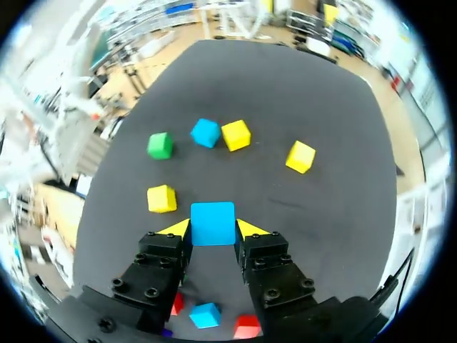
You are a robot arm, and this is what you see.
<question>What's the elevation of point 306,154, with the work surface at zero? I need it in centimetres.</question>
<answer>2.9 centimetres</answer>
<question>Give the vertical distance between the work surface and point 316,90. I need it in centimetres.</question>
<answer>0.0 centimetres</answer>
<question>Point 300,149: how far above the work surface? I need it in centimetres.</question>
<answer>2.9 centimetres</answer>
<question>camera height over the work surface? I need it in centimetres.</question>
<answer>20.8 centimetres</answer>
